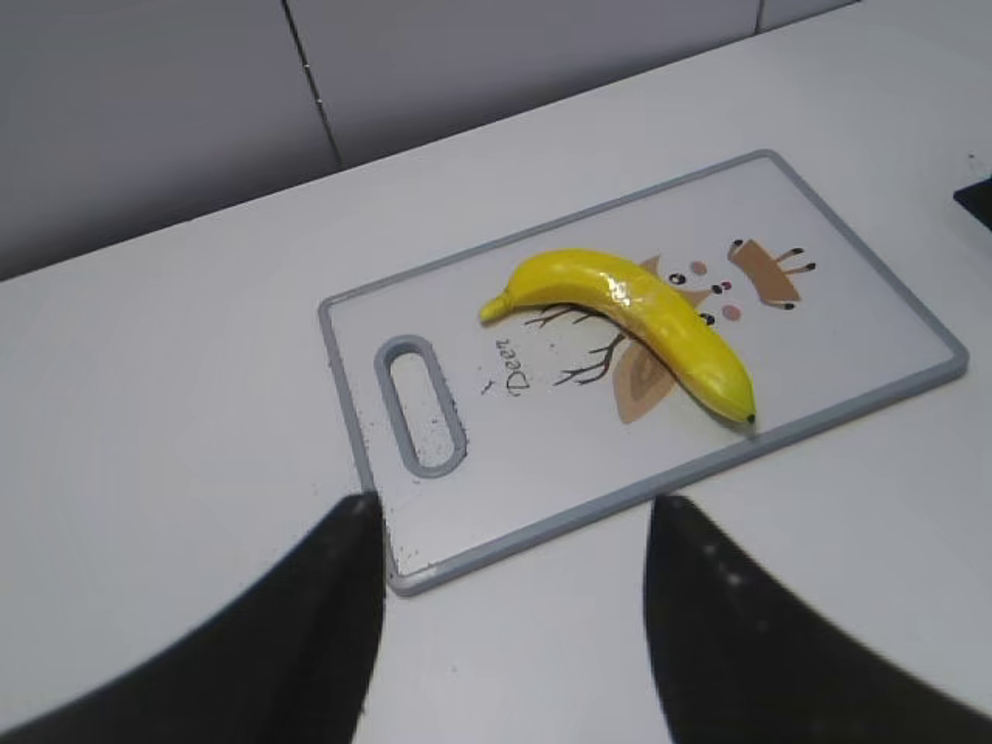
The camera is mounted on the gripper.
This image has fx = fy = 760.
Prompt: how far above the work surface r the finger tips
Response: approx. 28.6 centimeters

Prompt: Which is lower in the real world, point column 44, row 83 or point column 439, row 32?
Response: point column 439, row 32

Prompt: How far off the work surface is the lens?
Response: approx. 40.0 centimeters

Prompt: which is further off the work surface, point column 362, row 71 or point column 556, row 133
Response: point column 362, row 71

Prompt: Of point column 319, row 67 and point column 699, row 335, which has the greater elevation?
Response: point column 319, row 67

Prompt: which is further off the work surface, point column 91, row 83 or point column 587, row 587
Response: point column 91, row 83

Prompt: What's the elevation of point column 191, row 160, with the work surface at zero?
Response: approx. 3.3 centimeters

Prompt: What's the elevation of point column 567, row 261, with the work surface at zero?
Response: approx. 3.6 centimeters

